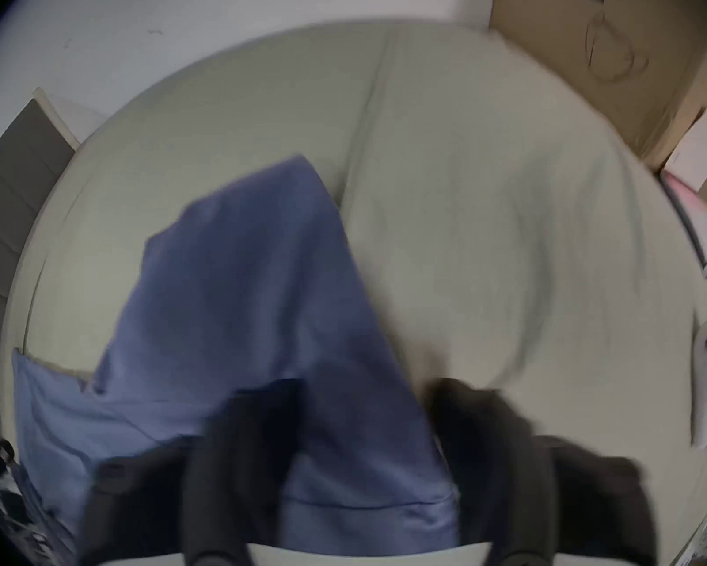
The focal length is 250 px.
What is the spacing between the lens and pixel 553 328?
0.344 ft

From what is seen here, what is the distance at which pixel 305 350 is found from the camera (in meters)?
0.112

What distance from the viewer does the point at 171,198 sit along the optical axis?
0.559ft

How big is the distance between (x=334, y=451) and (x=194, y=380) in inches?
3.09

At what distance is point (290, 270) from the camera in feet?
0.398

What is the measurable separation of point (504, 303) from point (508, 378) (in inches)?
1.51

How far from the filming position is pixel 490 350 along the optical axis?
0.106 metres

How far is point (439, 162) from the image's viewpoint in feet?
0.498

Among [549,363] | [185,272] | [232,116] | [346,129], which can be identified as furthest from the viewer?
[232,116]

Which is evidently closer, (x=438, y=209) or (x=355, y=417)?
(x=355, y=417)

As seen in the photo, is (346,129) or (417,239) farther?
(346,129)

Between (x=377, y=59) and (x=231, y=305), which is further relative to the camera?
(x=377, y=59)

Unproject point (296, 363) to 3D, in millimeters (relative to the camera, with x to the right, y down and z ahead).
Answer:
(-27, 37, 111)

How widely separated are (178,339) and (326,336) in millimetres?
83

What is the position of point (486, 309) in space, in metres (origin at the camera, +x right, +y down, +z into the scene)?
(0.066, 0.014, 0.113)

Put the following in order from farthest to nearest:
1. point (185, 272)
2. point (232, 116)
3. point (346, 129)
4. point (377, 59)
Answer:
1. point (377, 59)
2. point (232, 116)
3. point (346, 129)
4. point (185, 272)

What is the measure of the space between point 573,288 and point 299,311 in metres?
0.156

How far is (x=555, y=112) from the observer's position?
18.3 centimetres

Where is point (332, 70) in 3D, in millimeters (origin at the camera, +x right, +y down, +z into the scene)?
(-29, -256, 231)

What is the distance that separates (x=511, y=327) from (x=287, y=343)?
11.0cm

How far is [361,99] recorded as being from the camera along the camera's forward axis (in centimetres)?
19.3

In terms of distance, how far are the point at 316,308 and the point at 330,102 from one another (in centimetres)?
19.7

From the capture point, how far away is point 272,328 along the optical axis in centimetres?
11.4
